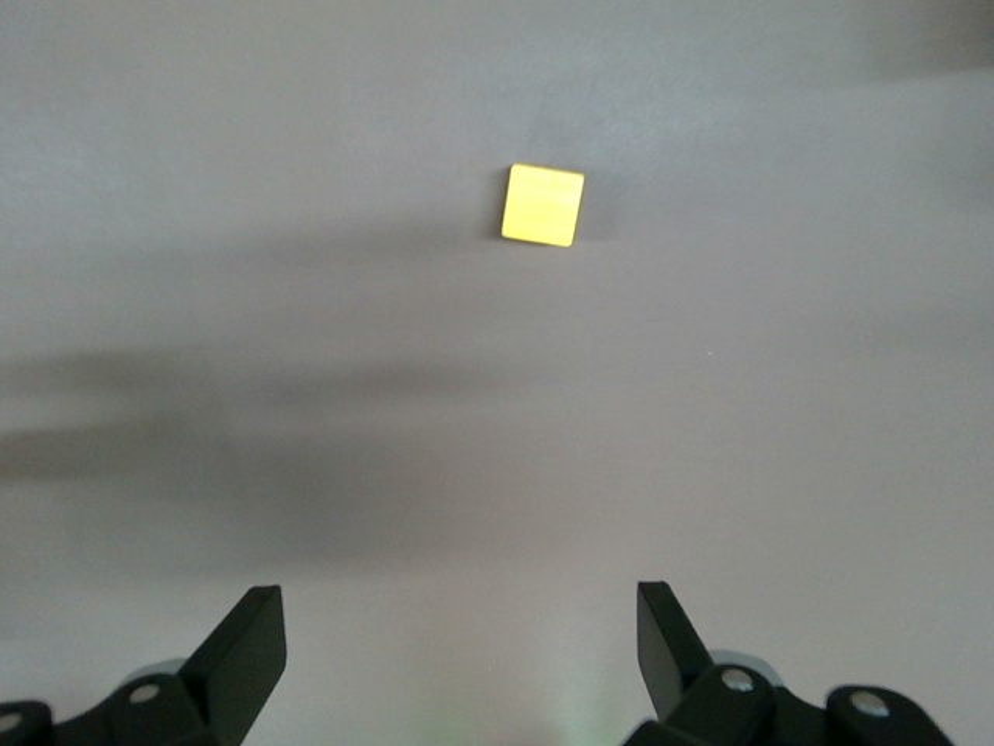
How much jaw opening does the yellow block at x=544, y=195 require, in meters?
Roughly 0.049 meters.
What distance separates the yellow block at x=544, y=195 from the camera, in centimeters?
The depth is 41.4 centimeters.
